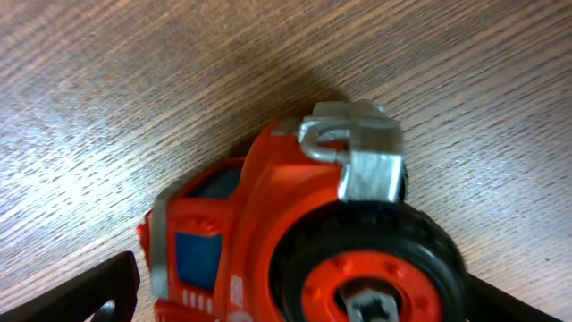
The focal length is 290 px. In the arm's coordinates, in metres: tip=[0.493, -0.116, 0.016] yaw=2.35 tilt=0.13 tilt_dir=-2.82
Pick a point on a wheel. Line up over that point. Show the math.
Wheel: at (376, 242)
Going straight down, the gripper lands at: (279, 229)
Offset right in the image ~ 0.013 m
Offset up in the image ~ 0.036 m, ignoring height (the point only appears below the landing spot because of the viewpoint)
Image right, in the arm's axes = (cos(yaw), sin(yaw)) = (cos(2.35), sin(2.35)) = (-0.703, 0.711)
Image up, in the arm's axes = (-sin(yaw), cos(yaw)) = (-0.711, -0.703)
Move = offset right * image right + offset up * image up = 0.013 * (-0.703, 0.711) + 0.036 * (-0.711, -0.703) = (-0.035, -0.016) m
Target = tip + move = (0.493, -0.116) + (-0.035, -0.016) = (0.458, -0.132) m
Length of the move = sqrt((-0.035)**2 + (-0.016)**2) = 0.038 m
Lined up before the move (within 0.02 m)? 0.038 >= 0.02, so no
